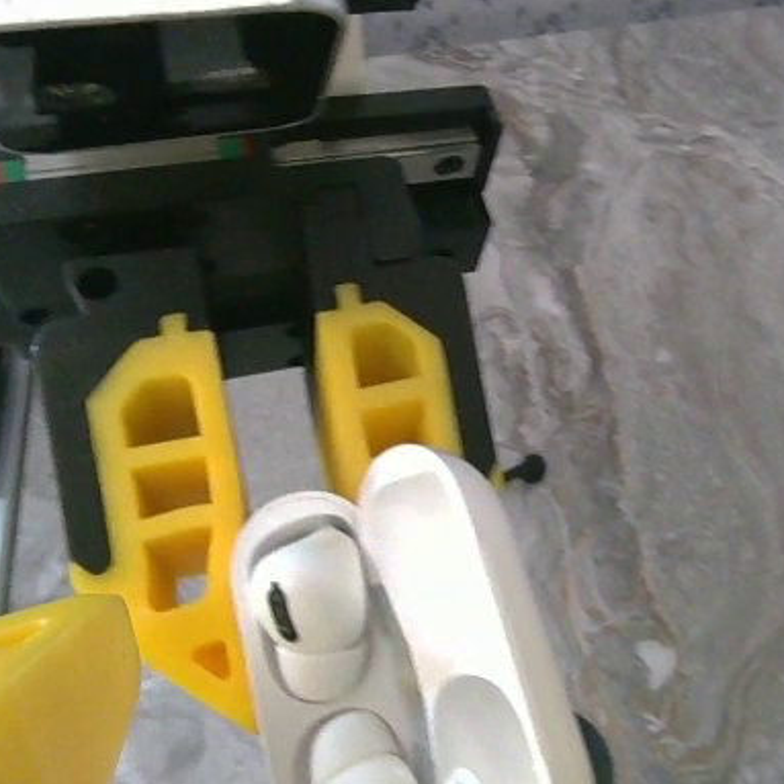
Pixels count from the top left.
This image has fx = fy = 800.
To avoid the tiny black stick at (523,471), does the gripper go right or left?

left

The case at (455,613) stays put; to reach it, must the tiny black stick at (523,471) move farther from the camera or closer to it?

closer

